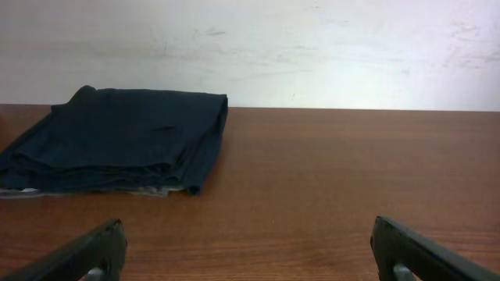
What advance is still needed to bring the fingertips level with the navy garment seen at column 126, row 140?
=> 27.6 centimetres
